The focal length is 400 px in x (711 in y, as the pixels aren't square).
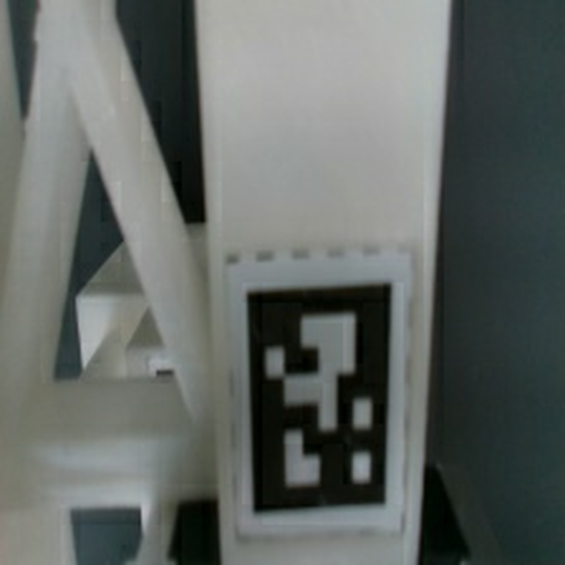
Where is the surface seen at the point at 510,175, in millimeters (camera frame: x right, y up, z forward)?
(125, 32, 224)

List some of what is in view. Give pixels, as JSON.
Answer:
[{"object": "white tagged bar", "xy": [316, 152]}]

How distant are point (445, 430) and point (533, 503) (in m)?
0.07

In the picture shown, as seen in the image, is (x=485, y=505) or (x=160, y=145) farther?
(x=485, y=505)

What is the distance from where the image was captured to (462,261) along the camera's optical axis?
232 mm

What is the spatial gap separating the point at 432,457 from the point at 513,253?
85 mm

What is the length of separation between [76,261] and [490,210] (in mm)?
237

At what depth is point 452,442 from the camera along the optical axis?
0.25 meters

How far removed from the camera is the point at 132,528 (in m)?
0.26

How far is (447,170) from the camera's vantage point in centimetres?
22.4

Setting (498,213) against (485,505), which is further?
(485,505)

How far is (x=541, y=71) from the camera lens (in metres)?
0.21

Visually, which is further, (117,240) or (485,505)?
(485,505)

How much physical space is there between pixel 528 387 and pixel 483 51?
119mm

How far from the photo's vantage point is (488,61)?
8.41 inches

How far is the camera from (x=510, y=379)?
0.803ft

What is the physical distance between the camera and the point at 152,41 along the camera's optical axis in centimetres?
21.3

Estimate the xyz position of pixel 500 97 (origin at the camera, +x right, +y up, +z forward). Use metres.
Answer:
(0.116, 0.055, 0.217)
